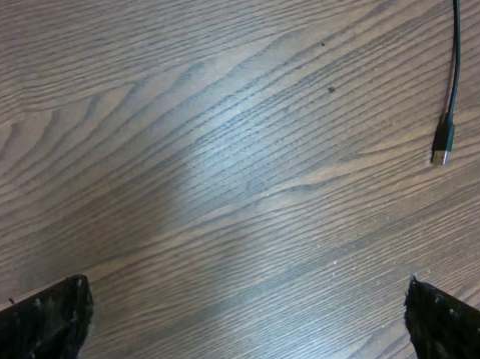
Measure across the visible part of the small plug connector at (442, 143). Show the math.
True size ≈ 4.8 cm
Edge pixels: (439, 164), (447, 114)
Apparent size = sqrt((447 - 439)^2 + (164 - 114)^2) = 51 px
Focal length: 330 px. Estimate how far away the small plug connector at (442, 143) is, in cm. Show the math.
Depth = focal length * true size / apparent size = 330 * 4.8 / 51 = 31.1 cm
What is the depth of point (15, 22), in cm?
24.0
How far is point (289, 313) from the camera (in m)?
0.287
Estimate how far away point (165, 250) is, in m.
0.265
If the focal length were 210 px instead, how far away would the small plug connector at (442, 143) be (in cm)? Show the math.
Depth = focal length * true size / apparent size = 210 * 4.8 / 51 = 19.8 cm
